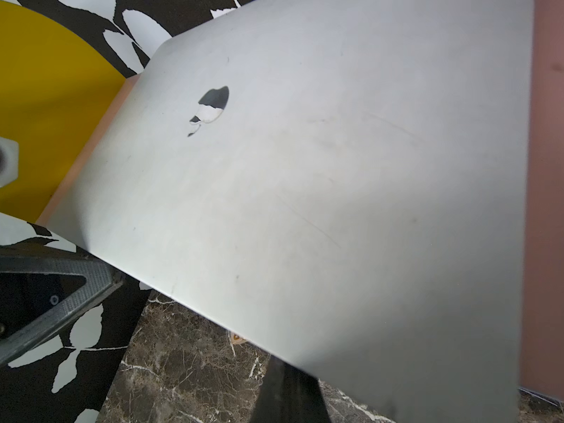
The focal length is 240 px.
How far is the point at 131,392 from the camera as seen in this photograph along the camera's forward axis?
61.3 cm

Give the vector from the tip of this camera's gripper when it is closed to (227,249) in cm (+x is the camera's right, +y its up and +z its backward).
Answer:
(-2.6, 3.8, -0.9)

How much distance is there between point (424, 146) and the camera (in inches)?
3.42

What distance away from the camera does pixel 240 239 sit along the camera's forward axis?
10.1cm

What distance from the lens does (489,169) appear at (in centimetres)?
7.4

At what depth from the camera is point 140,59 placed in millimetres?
418

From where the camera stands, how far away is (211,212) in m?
0.12

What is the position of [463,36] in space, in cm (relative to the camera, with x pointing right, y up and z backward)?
(7.6, 6.9, -10.0)

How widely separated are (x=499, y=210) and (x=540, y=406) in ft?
1.45

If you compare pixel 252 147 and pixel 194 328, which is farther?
pixel 194 328

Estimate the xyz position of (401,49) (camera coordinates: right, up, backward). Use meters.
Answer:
(0.053, 0.066, -0.104)

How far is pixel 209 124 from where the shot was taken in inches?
5.99

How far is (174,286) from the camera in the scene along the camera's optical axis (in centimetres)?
10.9

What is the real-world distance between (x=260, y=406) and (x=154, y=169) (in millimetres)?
149

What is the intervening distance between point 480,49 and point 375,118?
0.05 m

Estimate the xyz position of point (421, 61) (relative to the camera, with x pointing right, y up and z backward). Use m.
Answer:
(0.059, 0.060, -0.101)

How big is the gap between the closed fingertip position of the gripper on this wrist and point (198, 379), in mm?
581

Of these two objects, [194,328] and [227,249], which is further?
[194,328]

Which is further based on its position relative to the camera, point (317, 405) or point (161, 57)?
point (161, 57)

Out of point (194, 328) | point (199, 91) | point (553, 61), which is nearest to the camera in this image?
point (553, 61)

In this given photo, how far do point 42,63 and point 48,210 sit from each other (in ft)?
0.49

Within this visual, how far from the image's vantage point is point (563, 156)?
7.2 cm

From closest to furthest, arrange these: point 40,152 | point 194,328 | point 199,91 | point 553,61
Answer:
point 553,61
point 199,91
point 40,152
point 194,328

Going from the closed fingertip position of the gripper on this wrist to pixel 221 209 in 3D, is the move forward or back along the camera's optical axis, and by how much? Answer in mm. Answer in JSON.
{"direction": "forward", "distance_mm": 20}

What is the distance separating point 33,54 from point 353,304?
1.267 feet

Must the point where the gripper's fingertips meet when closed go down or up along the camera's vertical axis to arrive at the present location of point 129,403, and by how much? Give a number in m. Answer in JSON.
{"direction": "down", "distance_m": 0.406}

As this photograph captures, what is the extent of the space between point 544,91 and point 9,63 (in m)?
0.41
